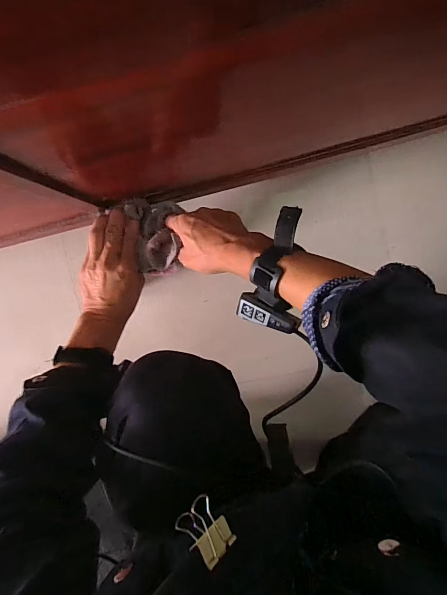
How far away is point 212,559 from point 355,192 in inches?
22.77

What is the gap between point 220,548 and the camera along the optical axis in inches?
8.39

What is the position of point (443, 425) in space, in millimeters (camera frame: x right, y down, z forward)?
(145, 84, 235)

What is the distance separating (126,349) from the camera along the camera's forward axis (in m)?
0.67

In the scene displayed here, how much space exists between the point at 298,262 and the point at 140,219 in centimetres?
24.4

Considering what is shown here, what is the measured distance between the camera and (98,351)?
44.9 cm

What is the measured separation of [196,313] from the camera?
68.5 cm

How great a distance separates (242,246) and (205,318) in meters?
0.32

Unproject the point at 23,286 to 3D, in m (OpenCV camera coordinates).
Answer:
(-0.493, -0.026, 0.877)

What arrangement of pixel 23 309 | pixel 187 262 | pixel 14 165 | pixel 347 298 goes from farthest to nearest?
1. pixel 23 309
2. pixel 187 262
3. pixel 14 165
4. pixel 347 298

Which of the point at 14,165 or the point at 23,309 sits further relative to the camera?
the point at 23,309

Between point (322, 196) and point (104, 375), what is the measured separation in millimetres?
462

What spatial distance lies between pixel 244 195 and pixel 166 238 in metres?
0.23

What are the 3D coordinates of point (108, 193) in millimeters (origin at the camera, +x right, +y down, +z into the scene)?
(-141, -127, 435)

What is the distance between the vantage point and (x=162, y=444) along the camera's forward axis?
373mm

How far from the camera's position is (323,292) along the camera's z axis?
11.85 inches

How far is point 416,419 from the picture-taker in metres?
0.25

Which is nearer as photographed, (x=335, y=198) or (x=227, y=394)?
(x=227, y=394)

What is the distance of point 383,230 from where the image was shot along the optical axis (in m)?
0.62

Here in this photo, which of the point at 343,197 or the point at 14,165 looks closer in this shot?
the point at 14,165

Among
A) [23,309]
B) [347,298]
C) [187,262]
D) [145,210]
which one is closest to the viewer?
[347,298]

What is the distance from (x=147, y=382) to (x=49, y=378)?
107 mm

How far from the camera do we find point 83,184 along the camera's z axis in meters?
0.40
